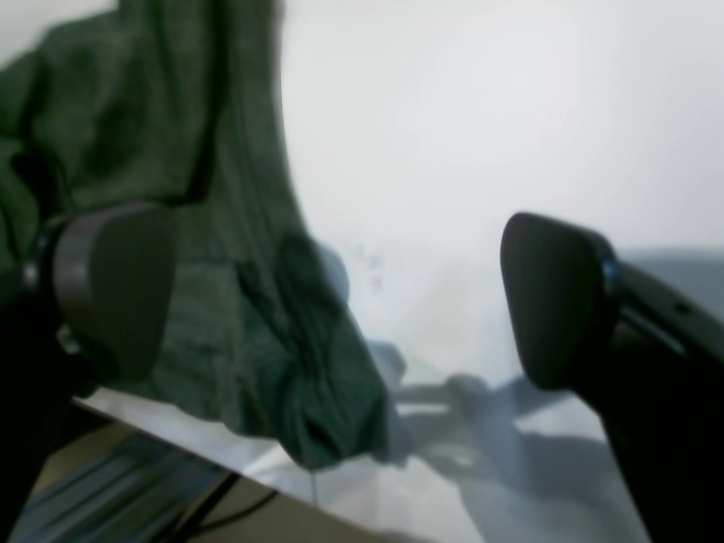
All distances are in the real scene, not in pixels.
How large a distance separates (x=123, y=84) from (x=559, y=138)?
0.168 meters

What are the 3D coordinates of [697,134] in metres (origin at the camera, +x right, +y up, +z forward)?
(0.081, 0.033, 0.105)

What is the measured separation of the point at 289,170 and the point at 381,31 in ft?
0.182

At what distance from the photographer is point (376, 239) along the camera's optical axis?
0.145m

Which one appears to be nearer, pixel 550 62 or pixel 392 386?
pixel 550 62

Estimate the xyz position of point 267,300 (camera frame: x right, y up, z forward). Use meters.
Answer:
(-0.040, -0.012, 0.173)

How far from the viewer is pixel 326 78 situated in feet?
0.460

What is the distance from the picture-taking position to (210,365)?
189 millimetres

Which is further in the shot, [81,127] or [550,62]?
[81,127]

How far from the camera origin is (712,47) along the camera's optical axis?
3.96 inches

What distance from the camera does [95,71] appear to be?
0.177 metres

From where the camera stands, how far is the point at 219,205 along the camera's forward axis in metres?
0.173

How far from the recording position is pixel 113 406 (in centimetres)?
25.2

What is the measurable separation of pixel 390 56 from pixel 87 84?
0.147 metres

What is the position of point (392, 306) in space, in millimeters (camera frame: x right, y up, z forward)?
(11, -12, 149)

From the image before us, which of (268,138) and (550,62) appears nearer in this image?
(550,62)

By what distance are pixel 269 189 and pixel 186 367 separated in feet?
0.329

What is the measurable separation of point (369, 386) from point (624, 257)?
3.63 inches

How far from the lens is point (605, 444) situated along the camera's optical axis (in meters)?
0.129

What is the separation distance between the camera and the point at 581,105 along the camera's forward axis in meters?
0.113
